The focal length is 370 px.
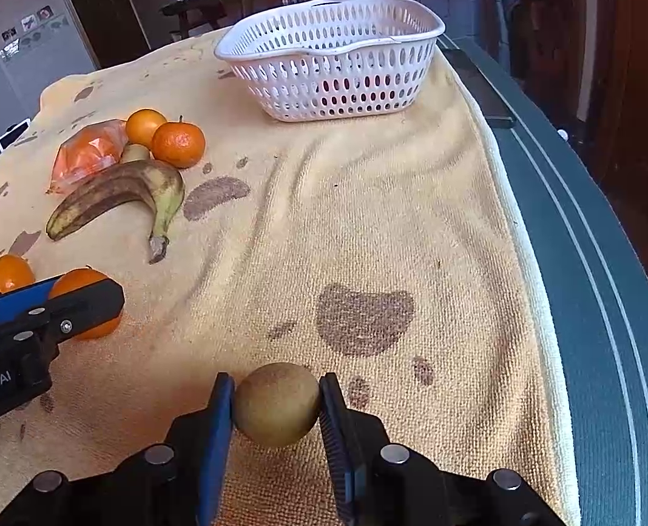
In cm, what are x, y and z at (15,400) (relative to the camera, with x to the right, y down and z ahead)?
(-8.6, 3.8, 7.3)

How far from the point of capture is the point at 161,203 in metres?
0.218

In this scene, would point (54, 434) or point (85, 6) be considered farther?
point (85, 6)

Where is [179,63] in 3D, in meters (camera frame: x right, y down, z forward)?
(-0.197, -0.295, 0.456)

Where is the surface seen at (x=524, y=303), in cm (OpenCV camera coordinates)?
(9.1, 1.6, 15.0)

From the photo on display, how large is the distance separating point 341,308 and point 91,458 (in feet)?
0.430

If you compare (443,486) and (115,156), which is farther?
(115,156)

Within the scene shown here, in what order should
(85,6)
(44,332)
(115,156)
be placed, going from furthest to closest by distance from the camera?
(85,6) → (115,156) → (44,332)

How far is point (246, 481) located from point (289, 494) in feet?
0.055

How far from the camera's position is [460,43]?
0.394 metres

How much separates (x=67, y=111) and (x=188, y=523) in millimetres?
640

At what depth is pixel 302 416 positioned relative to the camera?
10.7cm

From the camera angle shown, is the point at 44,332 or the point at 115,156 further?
the point at 115,156

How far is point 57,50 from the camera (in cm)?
243.7

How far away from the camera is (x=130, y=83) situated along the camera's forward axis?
0.456m

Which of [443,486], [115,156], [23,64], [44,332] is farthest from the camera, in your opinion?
[23,64]

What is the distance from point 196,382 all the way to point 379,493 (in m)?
0.102

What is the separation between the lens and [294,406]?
10.7cm

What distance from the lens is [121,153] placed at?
262 millimetres

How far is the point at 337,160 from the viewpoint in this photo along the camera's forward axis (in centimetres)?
23.8

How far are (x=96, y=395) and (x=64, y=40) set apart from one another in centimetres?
391.1

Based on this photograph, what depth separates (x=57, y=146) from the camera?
36.4 centimetres

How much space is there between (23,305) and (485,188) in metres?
0.256
